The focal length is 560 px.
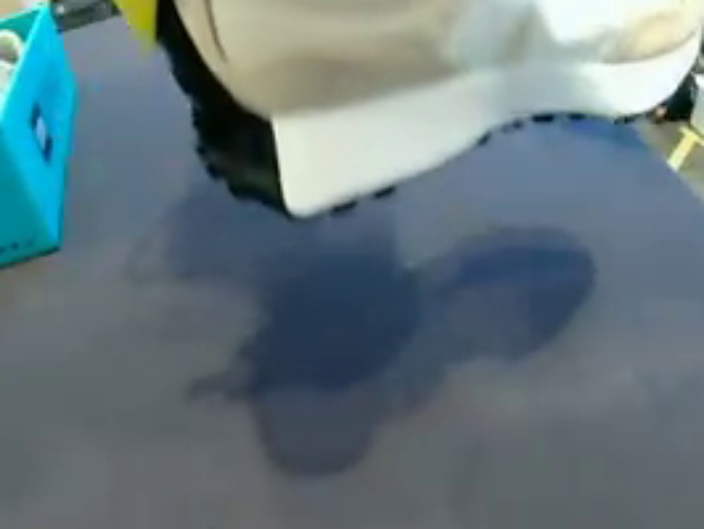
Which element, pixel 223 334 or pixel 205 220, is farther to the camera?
pixel 205 220

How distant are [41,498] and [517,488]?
0.303 m

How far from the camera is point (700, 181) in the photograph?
1.902m

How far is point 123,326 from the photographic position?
1.304 feet

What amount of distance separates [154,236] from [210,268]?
7.2cm

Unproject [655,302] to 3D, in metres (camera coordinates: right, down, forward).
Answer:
(0.254, 0.024, 0.418)

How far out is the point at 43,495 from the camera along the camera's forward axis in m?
0.297

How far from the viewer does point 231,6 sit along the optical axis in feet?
0.513

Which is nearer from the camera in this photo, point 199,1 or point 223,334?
point 199,1

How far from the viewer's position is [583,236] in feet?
1.547

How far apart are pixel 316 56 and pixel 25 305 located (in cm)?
37.4

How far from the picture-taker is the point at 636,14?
0.647ft

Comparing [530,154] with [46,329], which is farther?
[530,154]

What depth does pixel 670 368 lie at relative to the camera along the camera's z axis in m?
0.372

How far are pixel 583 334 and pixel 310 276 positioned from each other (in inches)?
8.44

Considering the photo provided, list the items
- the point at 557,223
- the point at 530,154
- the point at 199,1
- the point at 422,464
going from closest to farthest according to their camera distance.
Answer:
1. the point at 199,1
2. the point at 422,464
3. the point at 557,223
4. the point at 530,154

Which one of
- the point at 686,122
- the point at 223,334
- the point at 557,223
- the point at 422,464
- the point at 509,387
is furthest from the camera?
the point at 686,122

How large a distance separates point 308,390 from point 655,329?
277 millimetres

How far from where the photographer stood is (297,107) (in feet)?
0.586

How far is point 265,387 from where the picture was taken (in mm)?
361

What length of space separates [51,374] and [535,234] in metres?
0.410

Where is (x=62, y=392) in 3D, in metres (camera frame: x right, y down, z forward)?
(-0.206, 0.089, 0.354)

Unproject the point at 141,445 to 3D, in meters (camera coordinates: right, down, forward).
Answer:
(-0.134, 0.115, 0.327)
